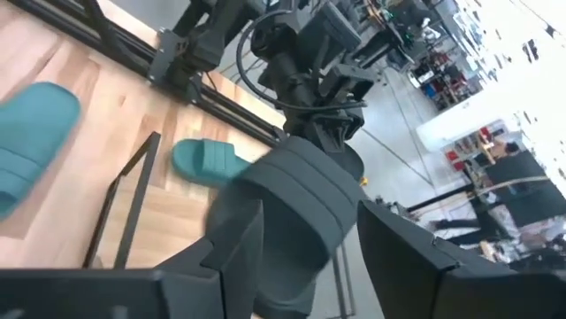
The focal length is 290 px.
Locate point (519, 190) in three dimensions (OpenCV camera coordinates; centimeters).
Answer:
(213.0, 27.6, 257.5)

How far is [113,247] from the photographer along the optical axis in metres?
0.408

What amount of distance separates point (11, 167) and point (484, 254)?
3.230 meters

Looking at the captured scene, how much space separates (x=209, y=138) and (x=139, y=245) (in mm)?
336

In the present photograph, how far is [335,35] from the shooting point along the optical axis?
0.356 m

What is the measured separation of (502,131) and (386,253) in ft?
17.551

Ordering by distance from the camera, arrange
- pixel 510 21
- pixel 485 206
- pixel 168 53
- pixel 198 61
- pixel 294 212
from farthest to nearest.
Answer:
1. pixel 510 21
2. pixel 485 206
3. pixel 168 53
4. pixel 198 61
5. pixel 294 212

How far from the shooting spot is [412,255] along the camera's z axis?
0.224 feet

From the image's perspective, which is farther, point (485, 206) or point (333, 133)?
point (485, 206)

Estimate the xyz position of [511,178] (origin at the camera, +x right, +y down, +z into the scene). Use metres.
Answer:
(2.136, 0.170, 2.674)

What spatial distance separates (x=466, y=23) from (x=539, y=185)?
3284 mm

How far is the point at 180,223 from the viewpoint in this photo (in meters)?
0.507

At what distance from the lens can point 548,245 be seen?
9.330 feet

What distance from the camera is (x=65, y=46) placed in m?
0.557

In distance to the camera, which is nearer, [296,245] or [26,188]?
[296,245]

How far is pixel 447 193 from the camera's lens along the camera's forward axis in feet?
10.651

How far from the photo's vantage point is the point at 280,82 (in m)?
0.394

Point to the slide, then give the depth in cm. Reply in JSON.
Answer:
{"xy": [296, 208], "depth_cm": 20.5}
